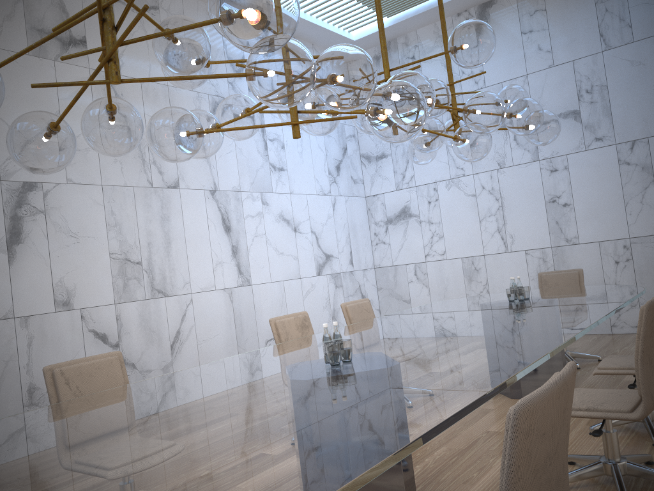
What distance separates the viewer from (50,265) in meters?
5.41

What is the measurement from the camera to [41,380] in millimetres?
5209

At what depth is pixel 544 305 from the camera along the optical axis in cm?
451

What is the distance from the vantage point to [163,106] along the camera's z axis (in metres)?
6.69

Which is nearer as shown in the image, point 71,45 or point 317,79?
point 317,79

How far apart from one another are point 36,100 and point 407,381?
16.0 feet

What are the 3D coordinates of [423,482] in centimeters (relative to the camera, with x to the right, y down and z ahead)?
(58, 142, 340)

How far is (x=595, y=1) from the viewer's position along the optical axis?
7.55 m

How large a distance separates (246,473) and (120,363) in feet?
7.58

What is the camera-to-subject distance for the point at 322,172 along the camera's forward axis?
9.00 metres

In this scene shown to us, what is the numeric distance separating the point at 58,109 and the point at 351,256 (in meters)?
5.05

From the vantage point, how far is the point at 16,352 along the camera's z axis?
5.07m

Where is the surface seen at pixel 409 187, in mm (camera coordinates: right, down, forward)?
(1368, -967, 9367)

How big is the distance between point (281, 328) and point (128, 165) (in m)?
2.84

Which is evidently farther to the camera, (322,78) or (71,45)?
(71,45)

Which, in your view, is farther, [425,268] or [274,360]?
[425,268]

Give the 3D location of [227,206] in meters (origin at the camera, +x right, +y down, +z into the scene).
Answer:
(-1.28, -0.50, 7.31)

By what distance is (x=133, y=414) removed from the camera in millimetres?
2379

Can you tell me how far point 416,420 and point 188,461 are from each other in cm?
70

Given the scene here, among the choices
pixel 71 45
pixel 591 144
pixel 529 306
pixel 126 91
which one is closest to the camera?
pixel 529 306

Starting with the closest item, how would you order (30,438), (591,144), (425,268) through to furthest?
(30,438) → (591,144) → (425,268)

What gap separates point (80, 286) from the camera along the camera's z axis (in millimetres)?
5616

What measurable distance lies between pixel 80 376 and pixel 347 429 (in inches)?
84.4
